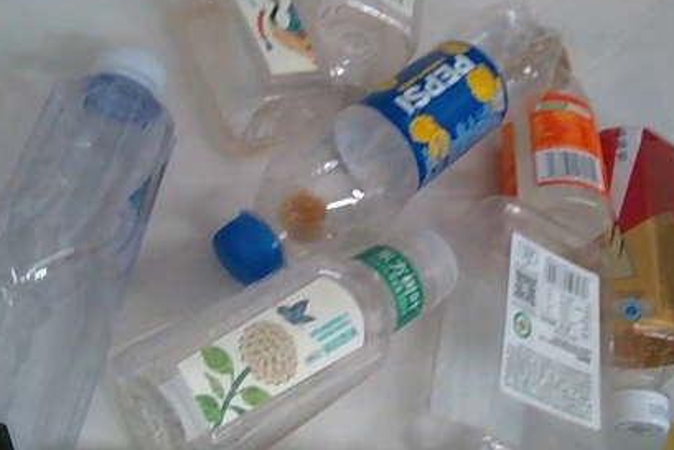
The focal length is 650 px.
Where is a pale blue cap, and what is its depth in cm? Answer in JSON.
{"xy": [134, 68], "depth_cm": 27.9}
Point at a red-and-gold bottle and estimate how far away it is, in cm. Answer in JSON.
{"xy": [646, 248], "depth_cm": 35.7}
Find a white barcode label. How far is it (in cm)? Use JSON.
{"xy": [547, 330], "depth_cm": 31.3}
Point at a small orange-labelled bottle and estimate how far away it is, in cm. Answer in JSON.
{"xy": [556, 140], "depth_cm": 36.9}
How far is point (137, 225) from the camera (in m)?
0.27
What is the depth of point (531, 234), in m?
0.33
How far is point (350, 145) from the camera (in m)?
0.30
